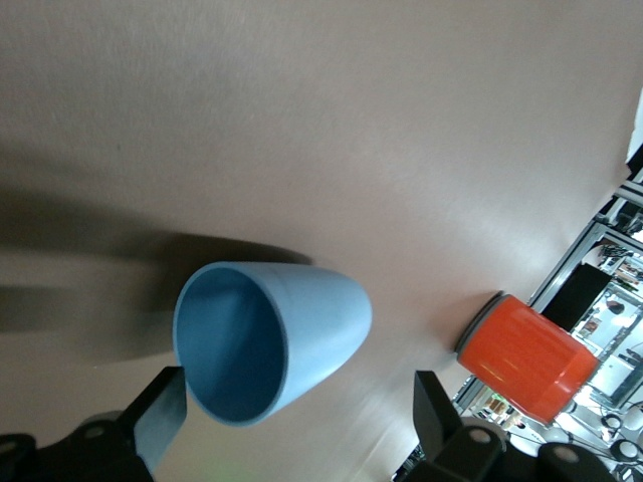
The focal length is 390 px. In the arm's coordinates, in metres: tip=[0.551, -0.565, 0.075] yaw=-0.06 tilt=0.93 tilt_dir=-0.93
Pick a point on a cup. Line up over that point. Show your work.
Cup: pixel (301, 321)
Going straight down, the gripper lands at: (286, 376)
Offset right in the image ≈ 0.020 m
Offset up in the image ≈ 0.008 m
Image right, in the arm's axes = (cos(yaw), sin(yaw)) = (cos(-0.06), sin(-0.06)) = (0.998, -0.060)
Image up, in the arm's axes = (-sin(yaw), cos(yaw)) = (0.060, 0.998)
Move = offset right · image right + offset up · image up = 0.020 · (0.998, -0.060) + 0.008 · (0.060, 0.998) = (0.020, 0.007) m
Goal = tip + move = (0.551, -0.565) + (0.020, 0.007) = (0.571, -0.558) m
Distance to move = √(0.020² + 0.007²) = 0.021 m
Lined up before the move (within 0.02 m)? 0.021 ≥ 0.02, so no
